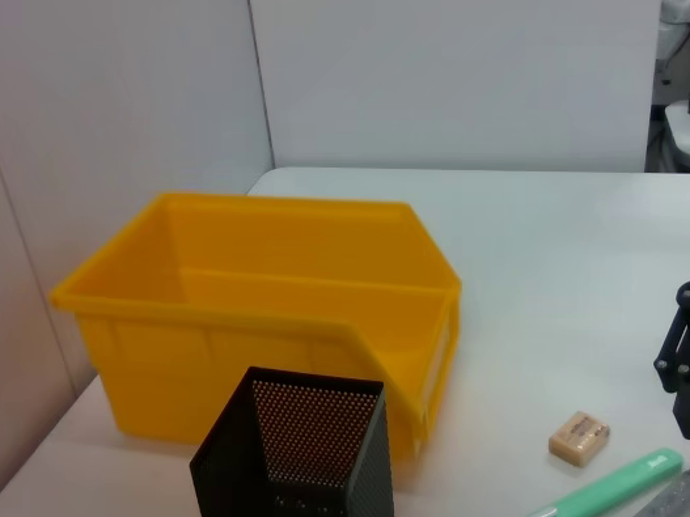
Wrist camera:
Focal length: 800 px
Question: From this vantage point, how far off is the eraser at (579, 440)?
Answer: Roughly 0.469 metres from the viewpoint.

Question: Is the spot at pixel (596, 326) or is the glue at (591, 503) the farther one from the camera?
Answer: Probably the spot at pixel (596, 326).

Question: Tell me the distance from the camera to the spot at pixel (562, 466).
Answer: 0.470 metres, roughly.

Question: Does the camera see the spot at pixel (111, 219) at a greater distance than the spot at pixel (678, 135)?
Answer: No.

Question: Along the viewing direction, how far away is the spot at pixel (202, 329)?
Answer: 0.443 metres.

Question: Camera-to-spot at pixel (9, 244) range?
Answer: Estimated at 0.507 metres.

